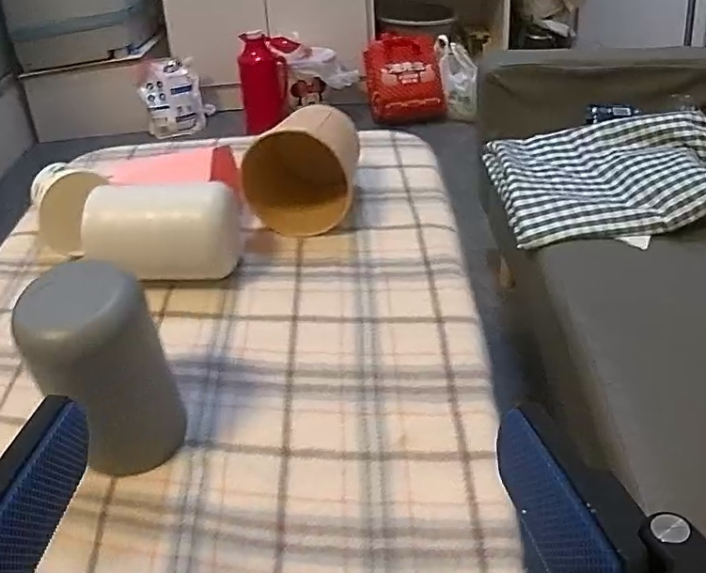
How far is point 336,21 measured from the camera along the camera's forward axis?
1776 millimetres

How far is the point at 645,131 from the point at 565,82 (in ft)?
0.610

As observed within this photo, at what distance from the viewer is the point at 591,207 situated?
80.5cm

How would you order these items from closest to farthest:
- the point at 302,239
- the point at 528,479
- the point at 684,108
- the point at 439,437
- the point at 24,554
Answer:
the point at 24,554, the point at 528,479, the point at 439,437, the point at 302,239, the point at 684,108

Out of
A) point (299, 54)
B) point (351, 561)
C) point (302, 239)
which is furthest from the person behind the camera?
point (299, 54)

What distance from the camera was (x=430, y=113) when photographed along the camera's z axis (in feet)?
5.914

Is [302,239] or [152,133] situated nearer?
[302,239]

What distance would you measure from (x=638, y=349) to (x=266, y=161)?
0.465 m

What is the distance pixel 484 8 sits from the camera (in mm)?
1927

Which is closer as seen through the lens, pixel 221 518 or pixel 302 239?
pixel 221 518

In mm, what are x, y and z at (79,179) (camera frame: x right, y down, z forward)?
(-213, -82, 412)

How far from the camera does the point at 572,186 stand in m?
0.848

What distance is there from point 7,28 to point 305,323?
1952 mm

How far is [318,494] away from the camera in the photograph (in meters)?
0.279

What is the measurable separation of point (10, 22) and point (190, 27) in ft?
2.173

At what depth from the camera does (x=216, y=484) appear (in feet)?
0.929

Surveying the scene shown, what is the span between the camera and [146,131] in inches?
74.52

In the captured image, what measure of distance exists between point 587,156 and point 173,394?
32.49 inches

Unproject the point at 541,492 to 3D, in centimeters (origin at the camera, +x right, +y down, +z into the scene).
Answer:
(3.4, 3.6, 9.4)

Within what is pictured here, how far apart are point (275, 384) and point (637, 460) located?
388 millimetres

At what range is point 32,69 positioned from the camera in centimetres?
173.3

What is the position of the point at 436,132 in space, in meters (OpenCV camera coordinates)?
(0.268, -0.477, 1.763)

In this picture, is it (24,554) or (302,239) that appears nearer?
(24,554)
